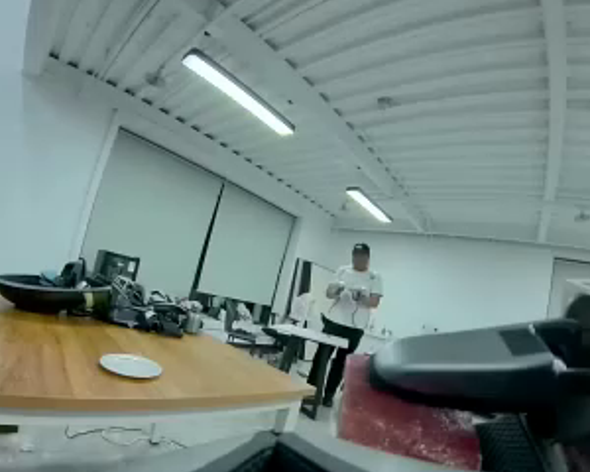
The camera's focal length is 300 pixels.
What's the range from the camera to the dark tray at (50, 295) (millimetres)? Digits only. 811
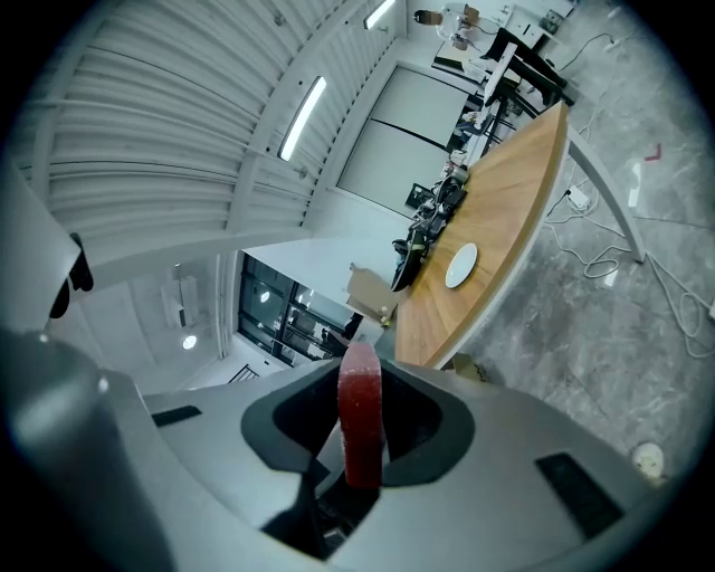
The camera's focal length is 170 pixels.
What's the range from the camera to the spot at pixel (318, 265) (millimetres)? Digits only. 3793
